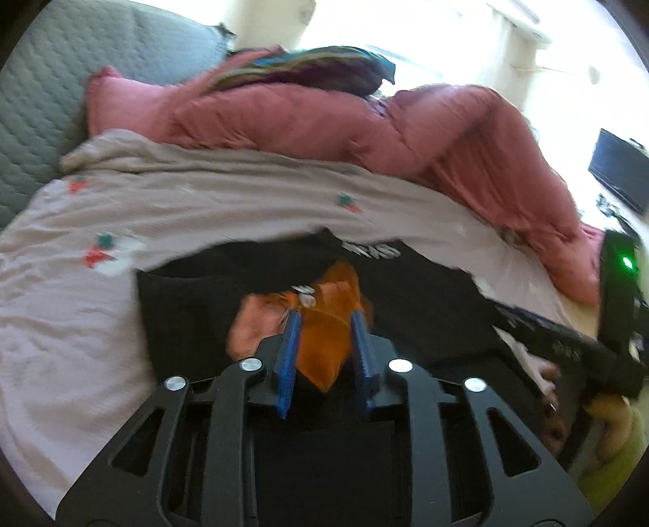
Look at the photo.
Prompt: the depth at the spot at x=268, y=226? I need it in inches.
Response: About 14.4 in.

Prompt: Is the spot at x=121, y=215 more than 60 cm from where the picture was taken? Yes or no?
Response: No.

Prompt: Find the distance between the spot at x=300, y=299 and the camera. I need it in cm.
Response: It's roughly 25.6 cm from the lens.

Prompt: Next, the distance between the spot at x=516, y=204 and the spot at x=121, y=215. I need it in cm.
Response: About 85.7 cm apart.

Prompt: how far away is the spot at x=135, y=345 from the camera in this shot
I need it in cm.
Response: Maybe 17.2 cm.

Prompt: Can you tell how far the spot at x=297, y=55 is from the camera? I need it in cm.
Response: About 50.2 cm.

